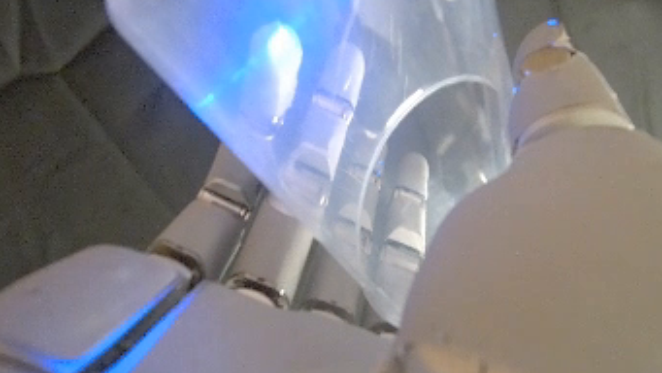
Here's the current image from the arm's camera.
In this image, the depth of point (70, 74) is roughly 0.437m.
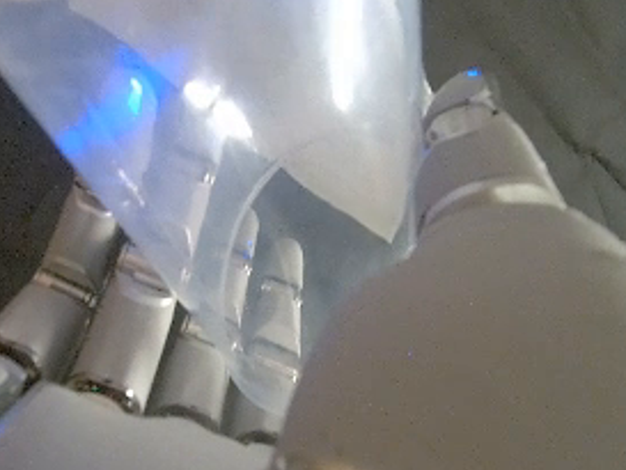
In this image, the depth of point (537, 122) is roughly 0.610m.
